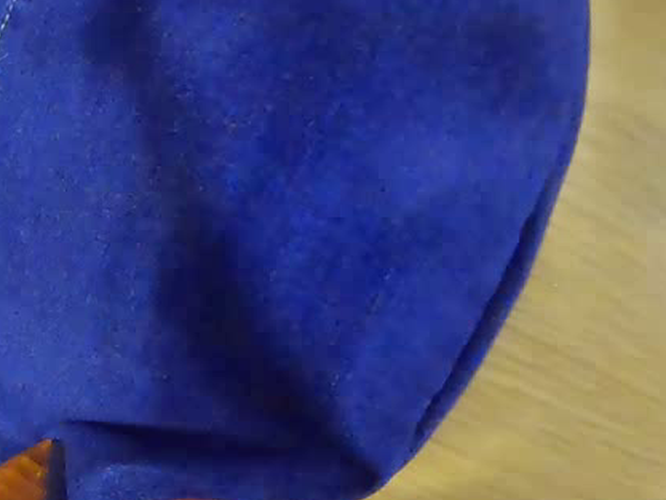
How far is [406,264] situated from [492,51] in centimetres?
5.4

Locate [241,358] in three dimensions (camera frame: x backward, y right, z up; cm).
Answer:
(-11.9, -2.0, -2.9)

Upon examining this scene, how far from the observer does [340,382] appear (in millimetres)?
114

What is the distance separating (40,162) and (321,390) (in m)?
0.103

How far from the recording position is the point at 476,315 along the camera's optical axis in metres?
0.110

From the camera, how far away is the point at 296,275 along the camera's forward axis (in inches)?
4.52

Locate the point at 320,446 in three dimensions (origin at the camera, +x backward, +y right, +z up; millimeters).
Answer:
(-117, 1, -52)

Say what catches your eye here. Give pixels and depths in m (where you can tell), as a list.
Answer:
- cuff (85, 460)
- bench (660, 269)
- jeans (245, 109): 0.113 m

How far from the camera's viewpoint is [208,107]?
0.375 feet

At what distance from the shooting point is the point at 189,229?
11.9cm

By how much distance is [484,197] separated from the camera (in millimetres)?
105

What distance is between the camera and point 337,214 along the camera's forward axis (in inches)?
4.39

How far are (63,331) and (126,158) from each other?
0.192 feet

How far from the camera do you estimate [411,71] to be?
105mm

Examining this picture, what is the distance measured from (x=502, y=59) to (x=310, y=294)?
72 mm
